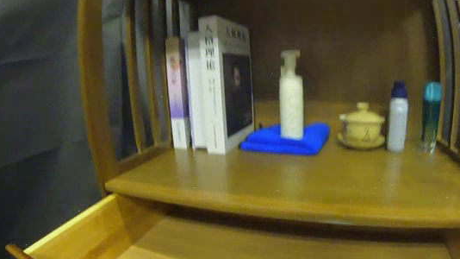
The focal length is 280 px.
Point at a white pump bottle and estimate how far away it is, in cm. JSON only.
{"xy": [289, 80], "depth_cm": 48.5}
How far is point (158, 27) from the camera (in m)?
0.453
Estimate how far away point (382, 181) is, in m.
0.327
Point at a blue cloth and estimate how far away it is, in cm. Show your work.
Location: (265, 141)
Opposite edges: (243, 141), (327, 138)
Size in the image = sqrt((327 - 243)^2 + (141 - 138)^2) = 84 px
True size: about 15.2 cm
Depth = focal length * true size / size in the image = 280 * 15.2 / 84 = 50.7 cm
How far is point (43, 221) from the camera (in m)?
0.811
